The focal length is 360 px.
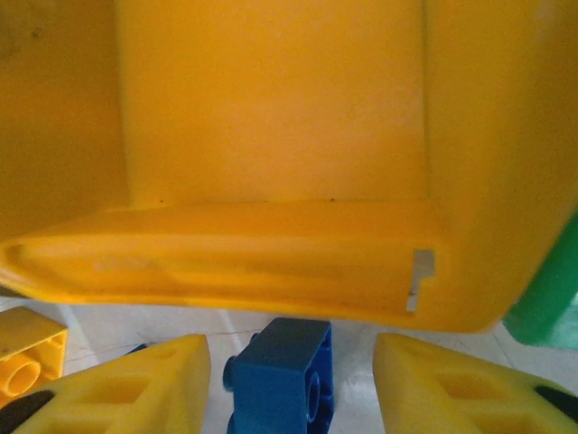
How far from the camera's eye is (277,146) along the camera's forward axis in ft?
0.349

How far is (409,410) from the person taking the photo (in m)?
0.069

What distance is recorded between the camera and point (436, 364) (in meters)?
0.071

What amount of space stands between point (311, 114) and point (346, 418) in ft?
0.311

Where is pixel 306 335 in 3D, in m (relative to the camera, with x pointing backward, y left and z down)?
(-0.101, -0.006, 0.033)

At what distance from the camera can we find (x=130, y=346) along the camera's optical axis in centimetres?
13.8

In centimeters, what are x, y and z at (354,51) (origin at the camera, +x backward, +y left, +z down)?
(-9.8, -1.9, -4.6)

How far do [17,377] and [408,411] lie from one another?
0.142m

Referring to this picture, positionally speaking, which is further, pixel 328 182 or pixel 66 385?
pixel 328 182

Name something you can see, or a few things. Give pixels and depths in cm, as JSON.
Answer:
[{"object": "yellow-orange bin", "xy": [272, 100], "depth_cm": 10.6}, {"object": "blue lego", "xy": [281, 371], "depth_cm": 8.4}]

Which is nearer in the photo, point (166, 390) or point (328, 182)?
point (166, 390)

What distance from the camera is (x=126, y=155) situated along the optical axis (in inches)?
4.84

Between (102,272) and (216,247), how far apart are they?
3.5 cm

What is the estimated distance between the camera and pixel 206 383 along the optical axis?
0.090 m

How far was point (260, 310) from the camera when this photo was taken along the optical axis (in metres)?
0.081

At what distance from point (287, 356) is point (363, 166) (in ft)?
0.179

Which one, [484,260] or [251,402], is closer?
[484,260]

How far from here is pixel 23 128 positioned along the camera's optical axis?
3.56 inches
